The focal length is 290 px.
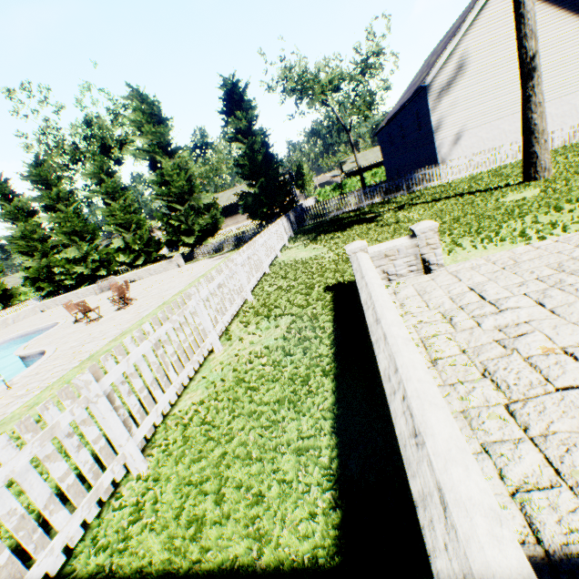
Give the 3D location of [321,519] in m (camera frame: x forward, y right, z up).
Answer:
(2.28, 0.25, -1.79)

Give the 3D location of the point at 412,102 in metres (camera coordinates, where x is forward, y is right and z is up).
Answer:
(20.87, 8.88, 13.45)

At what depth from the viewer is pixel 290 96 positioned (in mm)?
37099

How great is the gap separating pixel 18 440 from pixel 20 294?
34.4 m

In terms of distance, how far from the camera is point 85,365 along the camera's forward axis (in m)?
7.97

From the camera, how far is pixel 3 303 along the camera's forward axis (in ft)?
95.9

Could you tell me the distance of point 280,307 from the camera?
23.0 feet

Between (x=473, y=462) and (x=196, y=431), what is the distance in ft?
10.6

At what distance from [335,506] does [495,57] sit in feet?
79.7

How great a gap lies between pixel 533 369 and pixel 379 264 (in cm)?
345

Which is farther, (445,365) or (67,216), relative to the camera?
(67,216)

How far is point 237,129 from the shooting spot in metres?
22.5

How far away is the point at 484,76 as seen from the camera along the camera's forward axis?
1740 centimetres

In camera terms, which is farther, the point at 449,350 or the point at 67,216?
the point at 67,216

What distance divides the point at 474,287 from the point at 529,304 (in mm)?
960

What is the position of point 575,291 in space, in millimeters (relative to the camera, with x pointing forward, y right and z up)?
(3842, 3783, -28)

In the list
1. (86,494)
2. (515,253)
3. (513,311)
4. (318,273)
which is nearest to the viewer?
(86,494)

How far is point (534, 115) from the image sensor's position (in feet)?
32.2

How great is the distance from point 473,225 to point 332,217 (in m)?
14.1

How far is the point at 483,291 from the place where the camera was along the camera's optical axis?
4.60 metres

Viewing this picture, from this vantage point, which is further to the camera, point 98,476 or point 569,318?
point 569,318

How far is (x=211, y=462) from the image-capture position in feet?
10.5

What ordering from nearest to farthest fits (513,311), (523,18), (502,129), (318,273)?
1. (513,311)
2. (318,273)
3. (523,18)
4. (502,129)
